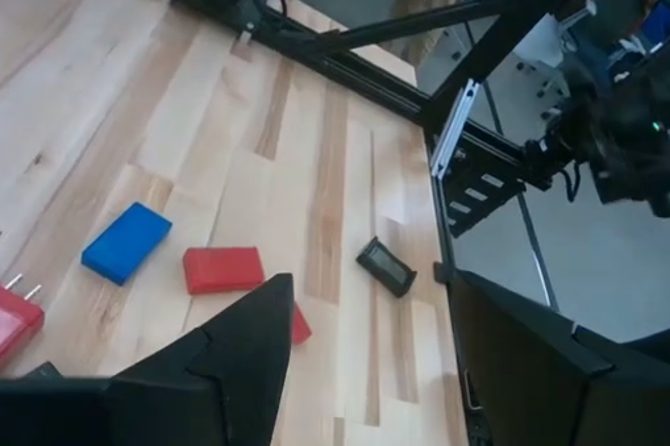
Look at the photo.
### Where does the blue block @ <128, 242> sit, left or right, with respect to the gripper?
left

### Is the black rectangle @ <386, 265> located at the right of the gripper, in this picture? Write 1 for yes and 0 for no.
1

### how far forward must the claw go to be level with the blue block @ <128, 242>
around 0.197 m

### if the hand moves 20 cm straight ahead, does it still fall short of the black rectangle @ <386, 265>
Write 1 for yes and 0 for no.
1

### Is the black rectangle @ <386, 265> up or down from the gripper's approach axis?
down

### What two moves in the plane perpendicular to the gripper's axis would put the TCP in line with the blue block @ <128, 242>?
left 0.170 m and down 0.073 m

